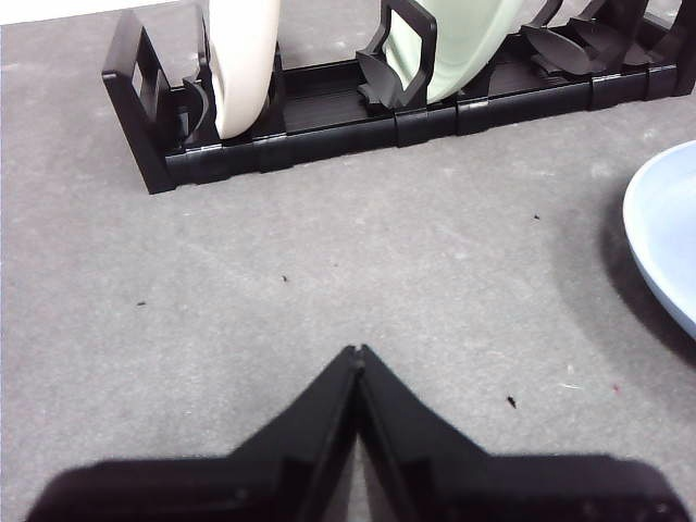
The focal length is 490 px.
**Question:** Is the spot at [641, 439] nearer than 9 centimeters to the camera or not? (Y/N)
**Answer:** N.

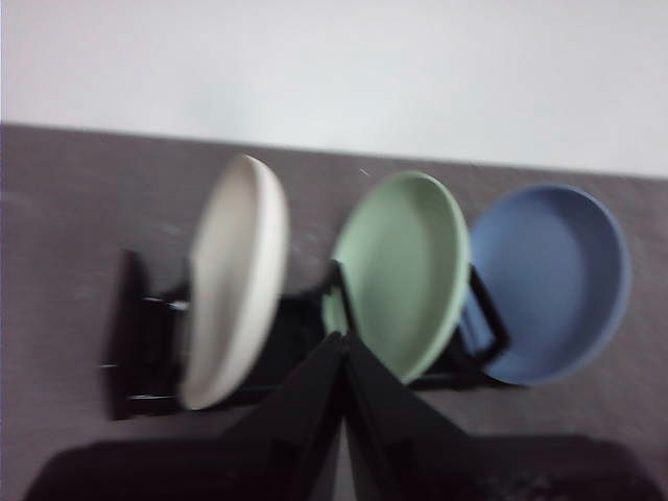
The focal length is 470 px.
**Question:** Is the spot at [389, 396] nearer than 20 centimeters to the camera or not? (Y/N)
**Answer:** Y.

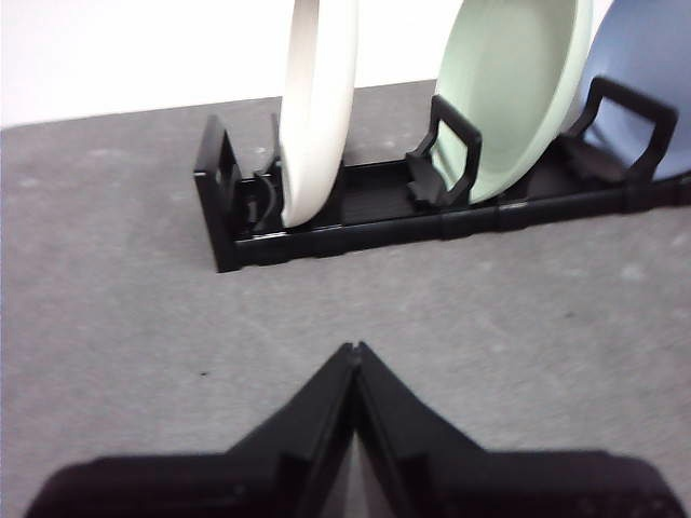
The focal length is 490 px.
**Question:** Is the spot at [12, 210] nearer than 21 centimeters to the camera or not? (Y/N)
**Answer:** N.

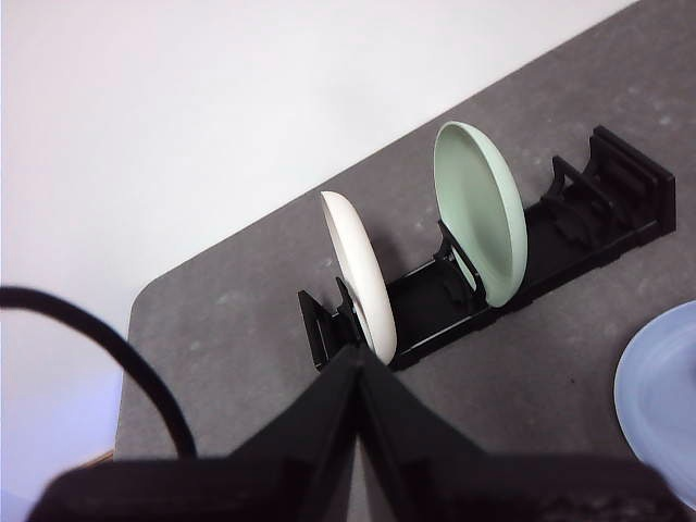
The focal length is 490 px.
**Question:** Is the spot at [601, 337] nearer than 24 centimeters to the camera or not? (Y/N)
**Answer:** N.

